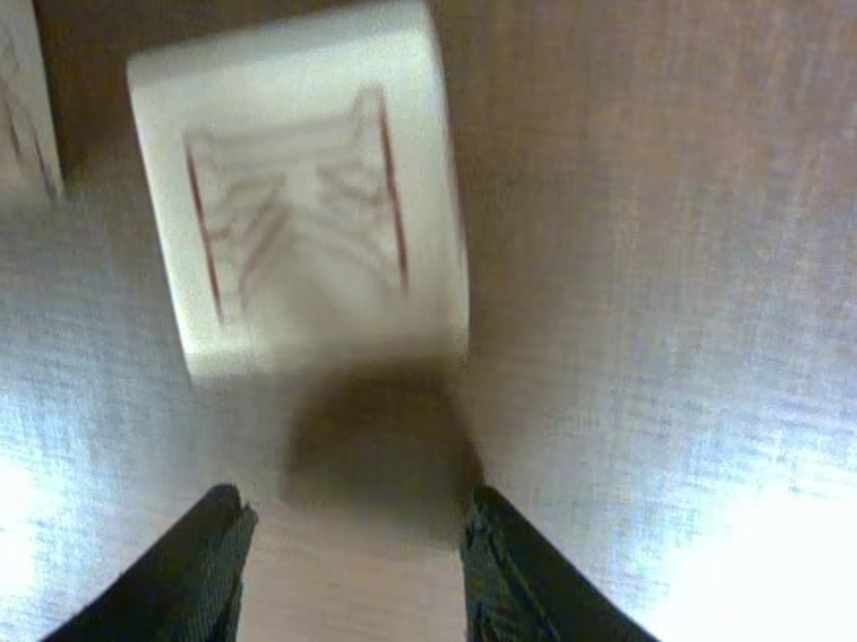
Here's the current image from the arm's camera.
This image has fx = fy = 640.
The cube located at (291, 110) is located 0.06 m from the end effector's fingertips.
